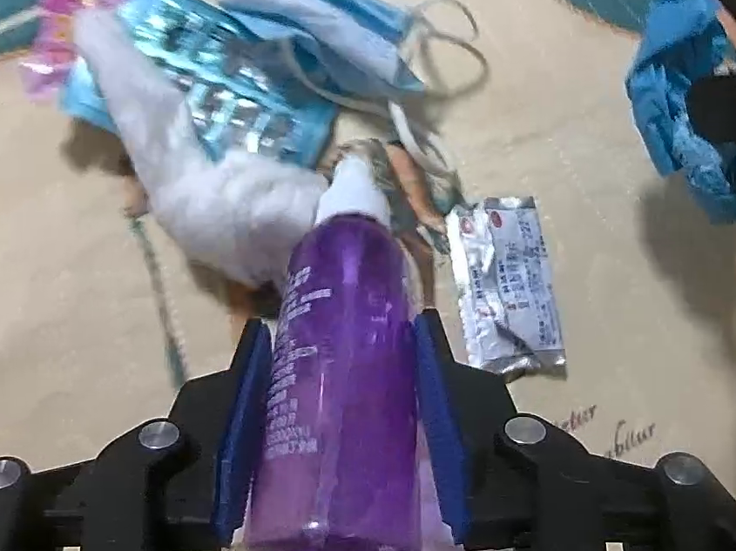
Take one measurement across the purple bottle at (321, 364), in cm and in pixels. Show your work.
Actual size ≈ 3.0 cm
Opposite edges: (271, 365), (416, 364)
Size in pixels = √((416 - 271)² + (365 - 364)²) = 145 px
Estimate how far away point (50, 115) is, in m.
0.20
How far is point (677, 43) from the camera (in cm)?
13.1
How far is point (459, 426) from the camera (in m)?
0.08
